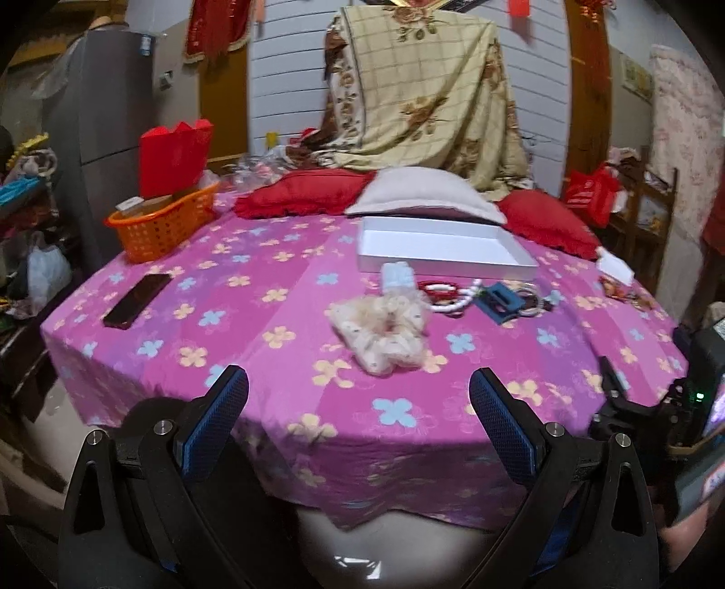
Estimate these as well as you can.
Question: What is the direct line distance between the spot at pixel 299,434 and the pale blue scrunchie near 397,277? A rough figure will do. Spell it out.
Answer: Ten inches

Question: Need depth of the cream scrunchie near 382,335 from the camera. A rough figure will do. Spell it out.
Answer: Twelve inches

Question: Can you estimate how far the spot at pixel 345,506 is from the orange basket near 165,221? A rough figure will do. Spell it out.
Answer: Twenty-five inches

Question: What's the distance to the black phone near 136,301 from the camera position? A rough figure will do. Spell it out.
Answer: Fifteen inches

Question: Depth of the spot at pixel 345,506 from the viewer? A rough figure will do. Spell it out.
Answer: Thirteen inches

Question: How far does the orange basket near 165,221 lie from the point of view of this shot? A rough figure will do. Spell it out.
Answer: Nineteen inches

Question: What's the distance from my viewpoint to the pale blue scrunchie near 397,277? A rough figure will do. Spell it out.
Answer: Fifteen inches

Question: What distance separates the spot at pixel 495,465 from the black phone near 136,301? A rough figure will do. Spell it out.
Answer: Twenty-three inches

